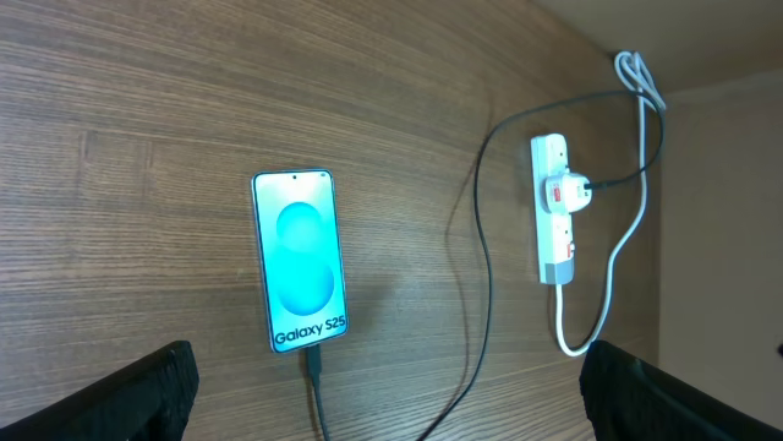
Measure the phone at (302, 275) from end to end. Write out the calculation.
Physical size ≈ 14.6 cm
Endpoints: (291, 172), (310, 345)
Size in the image = √((310 - 291)² + (345 - 172)²) = 174 px
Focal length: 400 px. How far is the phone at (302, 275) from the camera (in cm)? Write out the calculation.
Depth = focal length × physical size / size in the image = 400 × 14.6 / 174 = 33.6 cm
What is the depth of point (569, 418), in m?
0.60
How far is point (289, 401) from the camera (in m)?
0.33
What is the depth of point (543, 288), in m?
0.56
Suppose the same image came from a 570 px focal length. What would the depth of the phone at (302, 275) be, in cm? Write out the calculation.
Depth = focal length × physical size / size in the image = 570 × 14.6 / 174 = 47.8 cm
